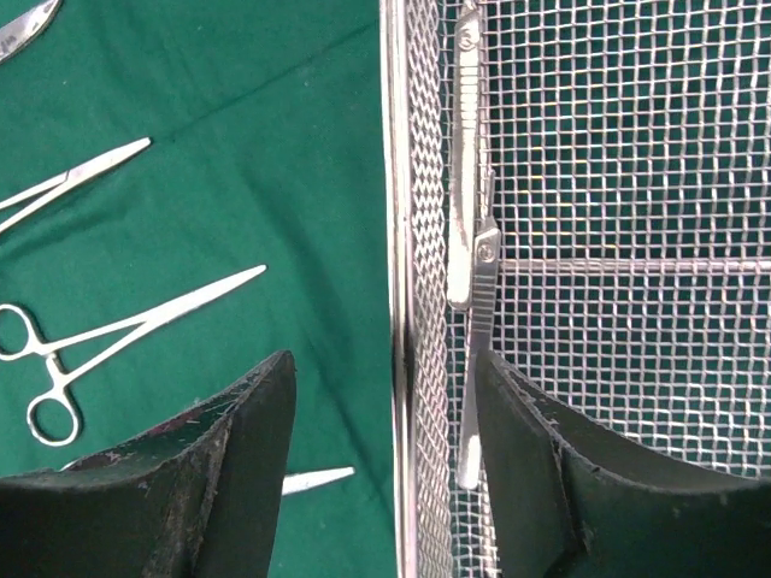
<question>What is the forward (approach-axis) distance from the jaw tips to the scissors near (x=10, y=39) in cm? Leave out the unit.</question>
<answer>15</answer>
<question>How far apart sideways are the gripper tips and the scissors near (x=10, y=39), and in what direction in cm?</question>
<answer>17 to the left</answer>
